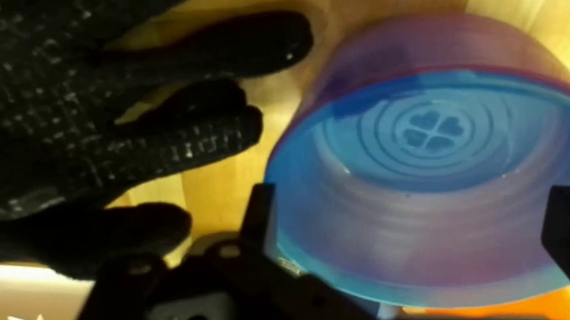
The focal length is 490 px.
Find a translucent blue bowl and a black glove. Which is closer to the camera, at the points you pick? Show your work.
Translucent blue bowl: at (449, 122), depth ≈ 19.0 cm
Black glove: at (20, 158), depth ≈ 15.4 cm
Depths: 15.4 < 19.0
Answer: black glove
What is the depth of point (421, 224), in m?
0.208
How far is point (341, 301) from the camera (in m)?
0.089
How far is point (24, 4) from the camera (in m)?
0.129
